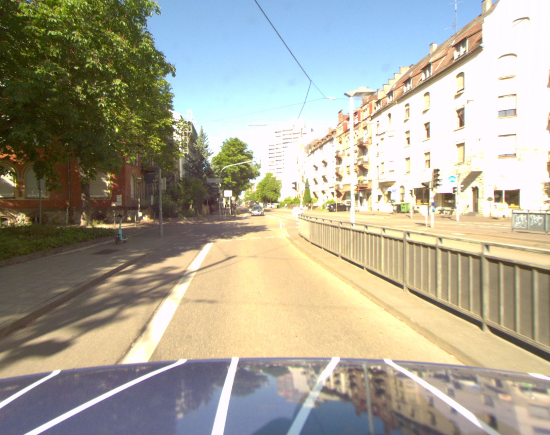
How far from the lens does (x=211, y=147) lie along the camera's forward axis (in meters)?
42.8

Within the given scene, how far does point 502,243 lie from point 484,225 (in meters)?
10.4

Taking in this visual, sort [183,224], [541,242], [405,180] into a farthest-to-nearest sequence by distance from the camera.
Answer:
1. [405,180]
2. [183,224]
3. [541,242]

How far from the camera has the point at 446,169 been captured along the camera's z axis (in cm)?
3388

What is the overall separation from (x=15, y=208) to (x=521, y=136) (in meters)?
41.0

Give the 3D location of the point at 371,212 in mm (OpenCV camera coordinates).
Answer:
(12713, -790, 43304)

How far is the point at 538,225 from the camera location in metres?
13.6

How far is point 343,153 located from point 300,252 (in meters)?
55.7

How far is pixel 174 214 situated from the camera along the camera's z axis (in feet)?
90.2

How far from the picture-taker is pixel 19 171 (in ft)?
63.9

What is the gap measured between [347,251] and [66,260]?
798 cm

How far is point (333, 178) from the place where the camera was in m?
69.3

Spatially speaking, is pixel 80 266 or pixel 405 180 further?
pixel 405 180

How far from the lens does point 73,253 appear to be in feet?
30.2

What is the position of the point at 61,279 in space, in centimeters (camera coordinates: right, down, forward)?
(-476, 138, 604)

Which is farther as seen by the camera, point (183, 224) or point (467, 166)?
point (467, 166)

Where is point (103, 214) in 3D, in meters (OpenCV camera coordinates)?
(-14.59, -0.24, 23.25)

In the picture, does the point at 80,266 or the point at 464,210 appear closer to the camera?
the point at 80,266

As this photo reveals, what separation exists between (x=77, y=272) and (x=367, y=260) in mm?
6691

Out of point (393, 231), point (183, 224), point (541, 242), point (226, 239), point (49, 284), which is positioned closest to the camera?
point (49, 284)

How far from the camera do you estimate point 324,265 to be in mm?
7559

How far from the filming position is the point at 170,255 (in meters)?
10.1

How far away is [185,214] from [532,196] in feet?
98.5
